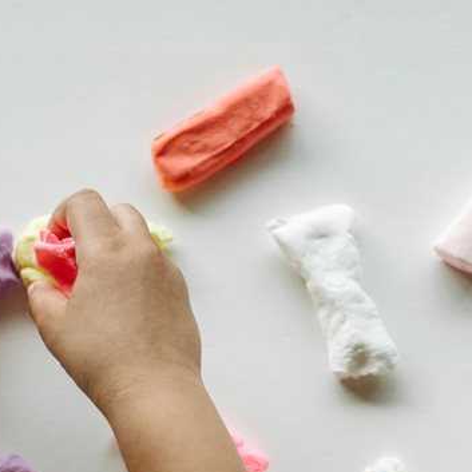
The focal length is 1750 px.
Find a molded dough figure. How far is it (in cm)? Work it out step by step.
Location: (337, 289)
Edge pixels: (305, 213), (372, 373)
Size in the image = sqrt((372 - 305)^2 + (373 - 213)^2) = 173 px
Physical size: about 8.6 cm
Depth = focal length * physical size / size in the image = 1750 * 8.6 / 173 = 87.0 cm
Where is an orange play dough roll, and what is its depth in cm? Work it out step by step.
Location: (222, 131)
Edge pixels: (158, 175), (286, 87)
Size in the image = sqrt((286 - 158)^2 + (175 - 87)^2) = 155 px
Physical size: about 7.8 cm
Depth = focal length * physical size / size in the image = 1750 * 7.8 / 155 = 88.1 cm
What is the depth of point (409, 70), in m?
0.89
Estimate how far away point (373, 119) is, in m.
0.89
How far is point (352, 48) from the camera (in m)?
0.90
